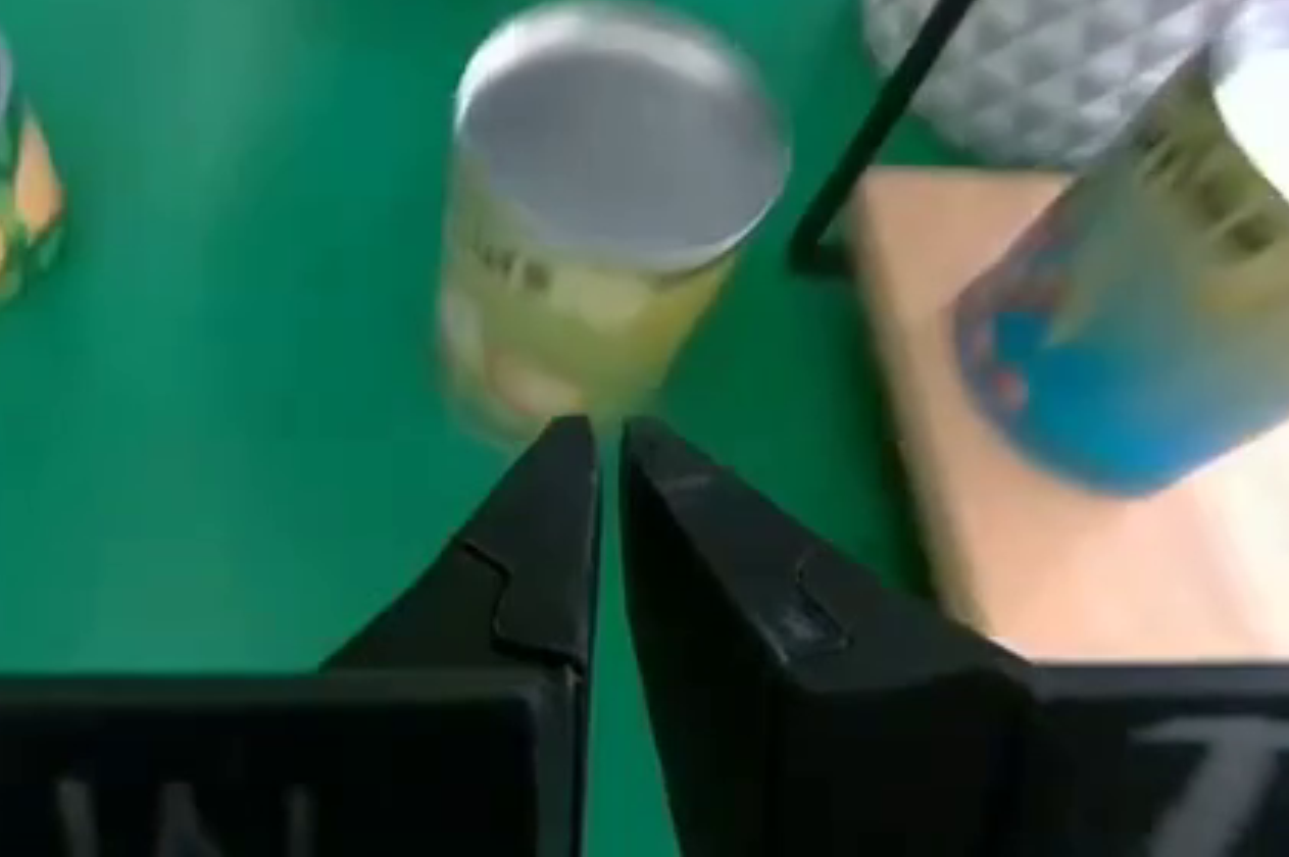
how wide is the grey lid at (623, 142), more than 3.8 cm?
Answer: Yes.
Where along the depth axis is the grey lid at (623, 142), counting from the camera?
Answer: Looks like 20 cm.
